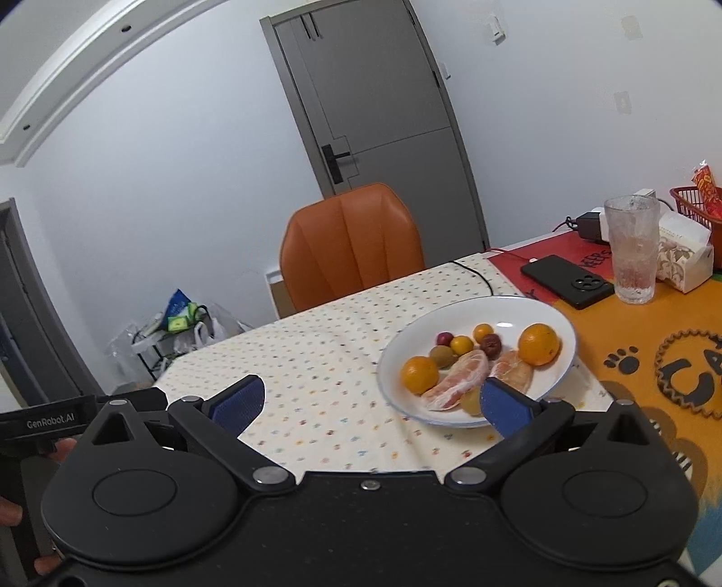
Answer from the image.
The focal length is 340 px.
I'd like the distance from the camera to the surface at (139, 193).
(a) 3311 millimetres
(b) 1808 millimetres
(b)
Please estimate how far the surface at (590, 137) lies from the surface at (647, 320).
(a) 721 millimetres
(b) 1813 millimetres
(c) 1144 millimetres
(a)
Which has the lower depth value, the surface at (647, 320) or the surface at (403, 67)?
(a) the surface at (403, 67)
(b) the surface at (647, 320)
(b)
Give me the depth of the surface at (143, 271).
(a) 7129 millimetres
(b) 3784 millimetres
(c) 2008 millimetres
(c)
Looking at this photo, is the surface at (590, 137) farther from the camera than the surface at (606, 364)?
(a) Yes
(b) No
(a)
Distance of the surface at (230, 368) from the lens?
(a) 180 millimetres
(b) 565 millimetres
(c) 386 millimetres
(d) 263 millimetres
(b)
